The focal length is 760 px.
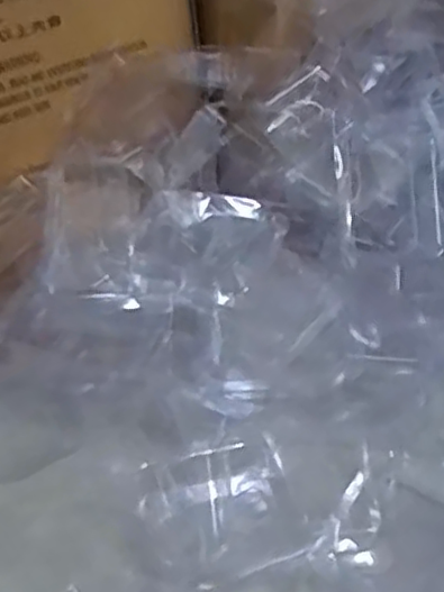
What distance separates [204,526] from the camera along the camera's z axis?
411 millimetres

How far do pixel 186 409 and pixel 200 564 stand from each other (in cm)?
10.4

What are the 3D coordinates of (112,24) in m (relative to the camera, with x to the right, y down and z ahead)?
(-0.078, -0.194, 0.532)

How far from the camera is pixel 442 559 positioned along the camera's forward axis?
387 millimetres

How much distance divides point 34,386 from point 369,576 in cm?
22.7

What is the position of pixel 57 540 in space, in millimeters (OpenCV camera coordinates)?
(-87, 131, 423)

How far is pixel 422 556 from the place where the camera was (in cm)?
38.9

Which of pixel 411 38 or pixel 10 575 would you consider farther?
pixel 411 38

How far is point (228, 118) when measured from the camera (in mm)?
523

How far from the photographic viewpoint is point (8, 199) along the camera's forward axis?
1.825 ft

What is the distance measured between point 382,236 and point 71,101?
0.249 m

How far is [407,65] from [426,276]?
0.163 m

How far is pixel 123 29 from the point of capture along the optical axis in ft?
1.765

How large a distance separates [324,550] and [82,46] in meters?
0.369

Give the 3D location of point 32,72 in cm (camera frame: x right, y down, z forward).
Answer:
(-13.2, -15.6, 52.4)

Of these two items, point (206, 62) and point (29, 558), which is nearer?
point (29, 558)

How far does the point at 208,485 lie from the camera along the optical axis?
1.395 ft

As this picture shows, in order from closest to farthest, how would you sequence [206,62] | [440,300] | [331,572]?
1. [331,572]
2. [440,300]
3. [206,62]

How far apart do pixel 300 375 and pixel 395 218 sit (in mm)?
116

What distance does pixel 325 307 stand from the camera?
0.478 m

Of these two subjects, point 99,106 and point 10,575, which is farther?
point 99,106

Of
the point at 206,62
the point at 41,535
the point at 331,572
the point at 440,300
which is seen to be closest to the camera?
the point at 331,572

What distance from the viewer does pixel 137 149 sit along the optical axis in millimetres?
508
